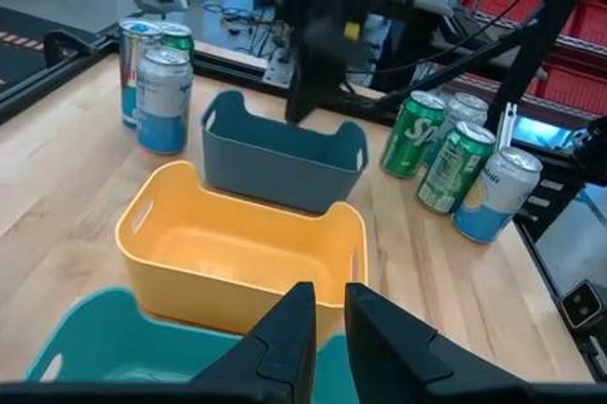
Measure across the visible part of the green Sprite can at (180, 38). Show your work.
Actual span: about 4.5 cm
Edges: (162, 28), (193, 46)
Span in pixels = sqrt((193 - 162)^2 + (46 - 28)^2) = 36 px
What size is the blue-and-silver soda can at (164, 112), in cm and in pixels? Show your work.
Actual span: about 12.9 cm
Edges: (163, 152), (166, 47)
Span in pixels = sqrt((166 - 163)^2 + (152 - 47)^2) = 105 px
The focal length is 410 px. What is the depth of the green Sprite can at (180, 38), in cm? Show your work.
Depth = focal length * actual span / span in pixels = 410 * 4.5 / 36 = 51.2 cm
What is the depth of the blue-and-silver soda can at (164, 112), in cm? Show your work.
Depth = focal length * actual span / span in pixels = 410 * 12.9 / 105 = 50.4 cm
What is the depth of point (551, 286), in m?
0.53
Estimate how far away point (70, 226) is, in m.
0.41
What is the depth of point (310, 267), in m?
0.44
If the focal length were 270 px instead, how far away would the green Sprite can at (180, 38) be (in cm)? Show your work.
Depth = focal length * actual span / span in pixels = 270 * 4.5 / 36 = 33.8 cm
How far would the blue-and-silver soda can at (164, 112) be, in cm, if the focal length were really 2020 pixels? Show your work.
Depth = focal length * actual span / span in pixels = 2020 * 12.9 / 105 = 248.2 cm
